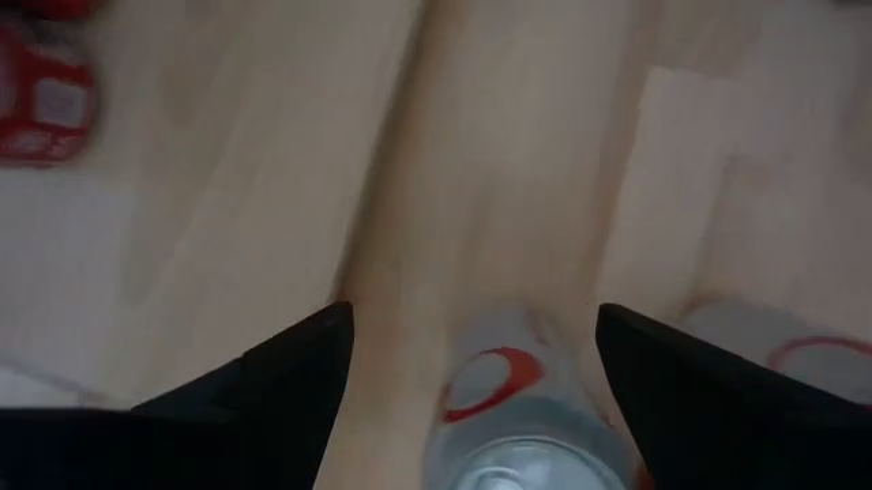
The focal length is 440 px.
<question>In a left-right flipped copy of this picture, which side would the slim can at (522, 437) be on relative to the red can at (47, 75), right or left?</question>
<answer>Left</answer>
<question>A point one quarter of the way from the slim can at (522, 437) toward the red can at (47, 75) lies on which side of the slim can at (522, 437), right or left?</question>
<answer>Left</answer>
